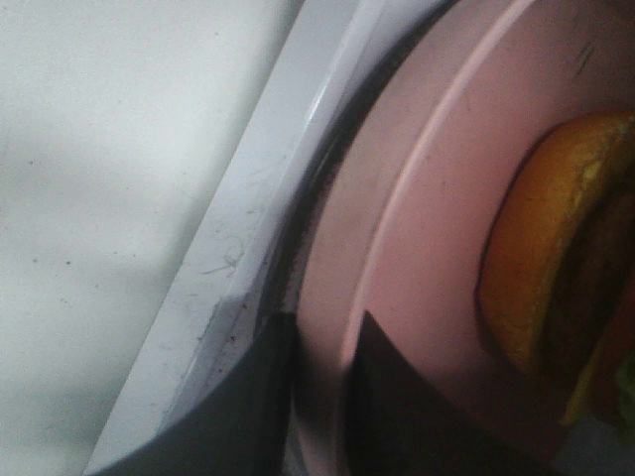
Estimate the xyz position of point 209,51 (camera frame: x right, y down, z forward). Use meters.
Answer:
(-0.034, -0.053, 0.156)

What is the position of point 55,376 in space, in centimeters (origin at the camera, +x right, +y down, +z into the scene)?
(-8.5, 5.1, 16.3)

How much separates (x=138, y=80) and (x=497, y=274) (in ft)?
0.44

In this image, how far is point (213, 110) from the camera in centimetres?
16.3

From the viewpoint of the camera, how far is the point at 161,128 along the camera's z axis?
156 mm

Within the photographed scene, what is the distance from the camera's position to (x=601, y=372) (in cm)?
15.4

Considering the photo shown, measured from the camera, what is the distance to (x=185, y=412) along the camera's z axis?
12.5cm

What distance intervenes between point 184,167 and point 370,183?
0.09 metres

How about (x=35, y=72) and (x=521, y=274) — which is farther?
(x=521, y=274)

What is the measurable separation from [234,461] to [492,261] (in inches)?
5.45

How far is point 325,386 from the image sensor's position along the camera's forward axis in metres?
0.10

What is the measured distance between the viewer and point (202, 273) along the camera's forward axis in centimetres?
12.0

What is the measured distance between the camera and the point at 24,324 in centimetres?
15.2

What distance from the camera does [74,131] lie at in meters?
0.14

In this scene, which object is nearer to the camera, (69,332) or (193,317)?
(193,317)

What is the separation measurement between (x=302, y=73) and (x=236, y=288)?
0.171ft

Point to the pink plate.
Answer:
[427, 248]

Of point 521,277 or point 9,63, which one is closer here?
point 9,63
